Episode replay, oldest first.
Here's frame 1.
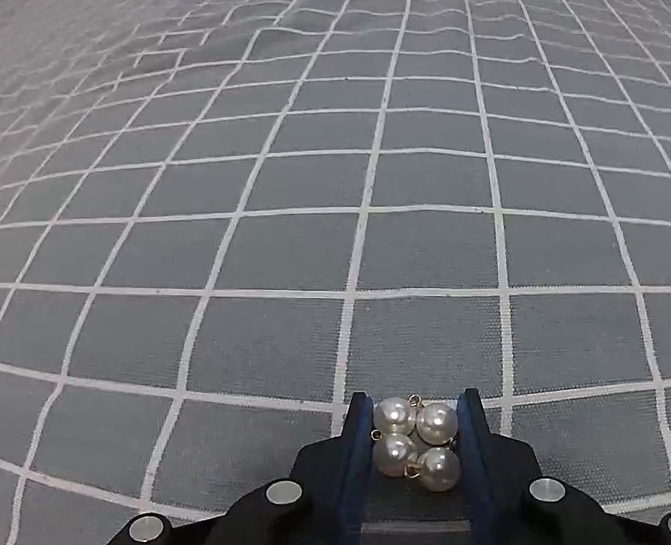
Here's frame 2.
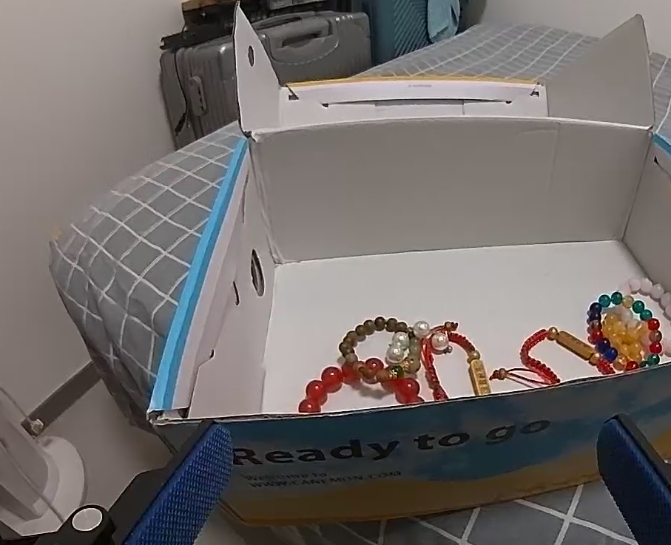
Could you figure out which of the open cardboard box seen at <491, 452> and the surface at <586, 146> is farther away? the surface at <586, 146>
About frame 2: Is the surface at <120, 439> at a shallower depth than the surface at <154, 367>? no
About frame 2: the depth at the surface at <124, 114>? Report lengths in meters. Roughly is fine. 0.89 m
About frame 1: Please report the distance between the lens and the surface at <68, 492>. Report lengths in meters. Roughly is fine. 0.11 m
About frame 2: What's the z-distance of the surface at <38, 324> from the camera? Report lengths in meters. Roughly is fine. 0.88 m
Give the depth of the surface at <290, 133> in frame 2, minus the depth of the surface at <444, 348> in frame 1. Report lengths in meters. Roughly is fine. 0.19 m
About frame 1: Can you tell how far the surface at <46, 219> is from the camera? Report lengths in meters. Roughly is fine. 0.19 m
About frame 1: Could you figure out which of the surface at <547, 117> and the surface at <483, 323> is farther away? the surface at <547, 117>
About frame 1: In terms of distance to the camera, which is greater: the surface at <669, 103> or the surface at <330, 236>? the surface at <669, 103>
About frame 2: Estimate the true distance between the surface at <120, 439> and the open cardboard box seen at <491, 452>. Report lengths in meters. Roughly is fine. 0.98 m
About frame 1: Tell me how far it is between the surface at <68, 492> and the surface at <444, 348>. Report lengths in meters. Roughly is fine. 0.12 m
